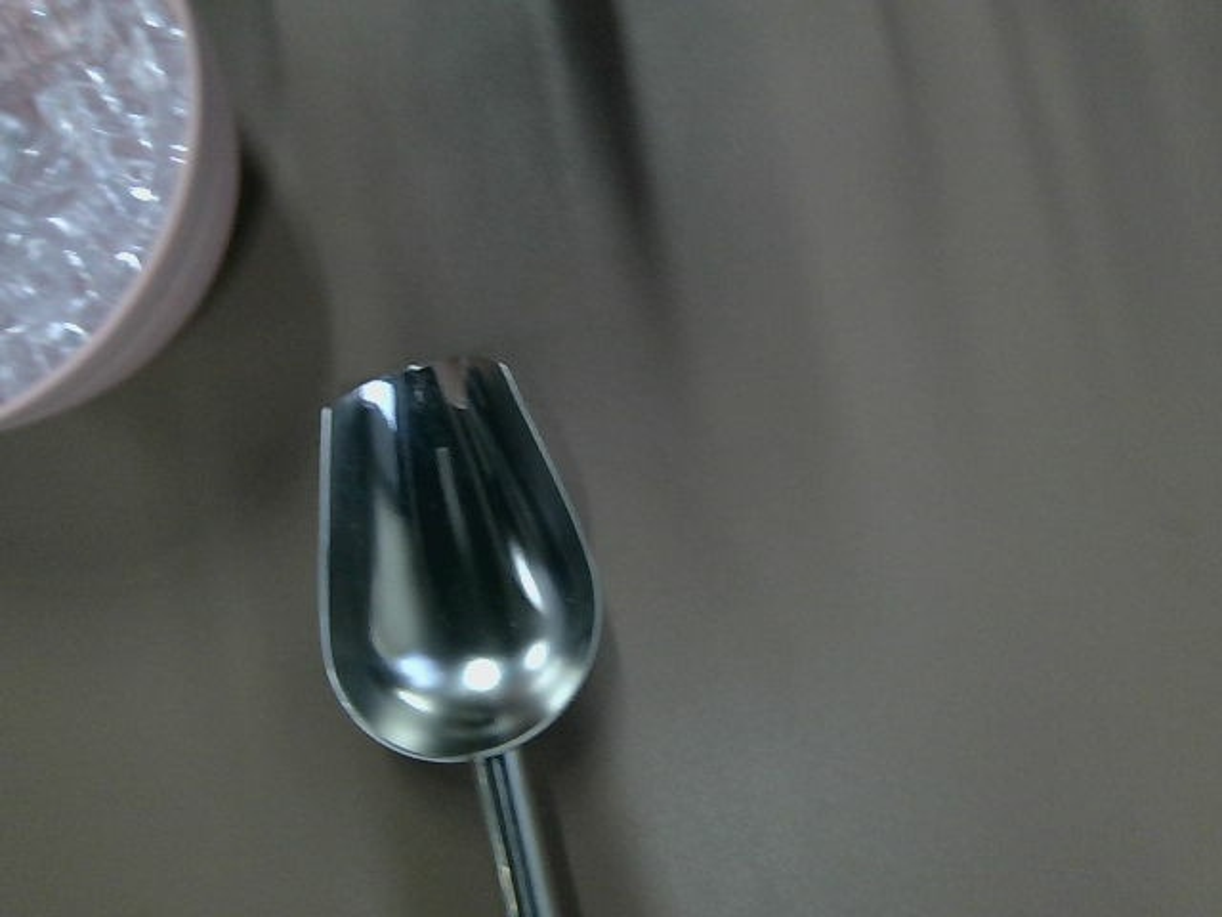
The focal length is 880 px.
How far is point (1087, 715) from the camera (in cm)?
33.1
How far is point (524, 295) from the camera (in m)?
0.347
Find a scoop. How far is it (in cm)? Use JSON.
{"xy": [461, 593], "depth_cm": 31.5}
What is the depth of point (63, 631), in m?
0.352
